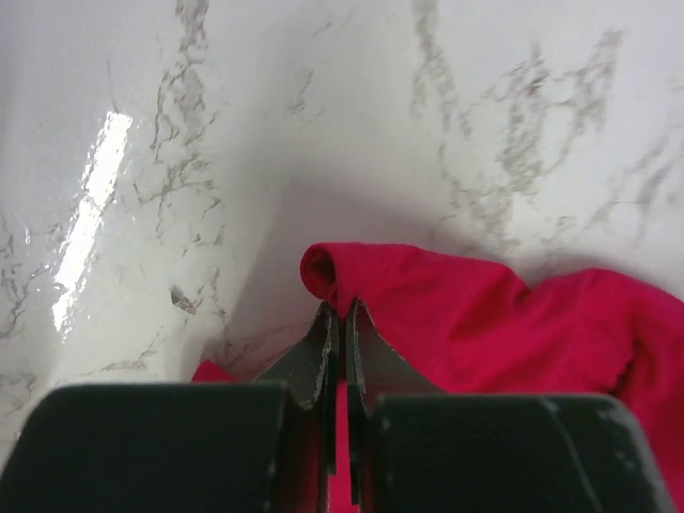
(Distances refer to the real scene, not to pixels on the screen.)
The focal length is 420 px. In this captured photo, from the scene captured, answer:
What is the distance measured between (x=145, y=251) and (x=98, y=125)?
0.163 feet

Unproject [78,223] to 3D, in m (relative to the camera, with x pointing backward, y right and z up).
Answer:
(-0.158, -0.103, 0.013)

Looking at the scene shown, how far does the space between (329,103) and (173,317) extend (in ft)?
0.37

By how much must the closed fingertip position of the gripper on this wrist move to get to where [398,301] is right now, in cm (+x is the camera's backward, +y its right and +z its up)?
(-5.1, 2.5, -0.2)

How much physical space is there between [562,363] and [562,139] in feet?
0.42

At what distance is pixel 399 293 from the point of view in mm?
199

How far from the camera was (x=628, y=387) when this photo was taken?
0.27 metres

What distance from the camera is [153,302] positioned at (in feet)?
0.58

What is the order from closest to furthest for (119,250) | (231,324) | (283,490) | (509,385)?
(283,490) < (119,250) < (231,324) < (509,385)

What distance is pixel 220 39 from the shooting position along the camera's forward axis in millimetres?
154

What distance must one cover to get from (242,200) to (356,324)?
3.45 inches

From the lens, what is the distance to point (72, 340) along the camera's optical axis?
17.1 centimetres

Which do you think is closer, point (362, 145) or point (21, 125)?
point (21, 125)

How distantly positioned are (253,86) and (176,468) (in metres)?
0.16

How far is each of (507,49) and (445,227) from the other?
86mm

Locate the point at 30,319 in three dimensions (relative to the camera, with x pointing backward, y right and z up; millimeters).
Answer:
(-163, -125, -24)

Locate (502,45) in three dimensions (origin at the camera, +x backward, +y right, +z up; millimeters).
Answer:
(-190, 71, 97)

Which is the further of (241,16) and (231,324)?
(231,324)

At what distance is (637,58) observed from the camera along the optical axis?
0.21m

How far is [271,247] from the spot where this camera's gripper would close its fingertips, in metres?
0.05

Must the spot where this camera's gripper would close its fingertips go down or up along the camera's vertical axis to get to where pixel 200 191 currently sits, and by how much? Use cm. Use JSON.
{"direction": "up", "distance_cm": 4.5}

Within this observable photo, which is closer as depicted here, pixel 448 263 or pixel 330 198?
pixel 330 198

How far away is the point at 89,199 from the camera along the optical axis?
0.514ft

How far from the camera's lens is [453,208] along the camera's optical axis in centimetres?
20.9

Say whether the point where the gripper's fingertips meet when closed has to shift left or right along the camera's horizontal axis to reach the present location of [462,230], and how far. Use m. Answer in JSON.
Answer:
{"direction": "right", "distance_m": 0.060}

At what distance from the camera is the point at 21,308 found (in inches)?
6.34

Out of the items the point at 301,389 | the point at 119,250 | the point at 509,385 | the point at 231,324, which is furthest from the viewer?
the point at 509,385
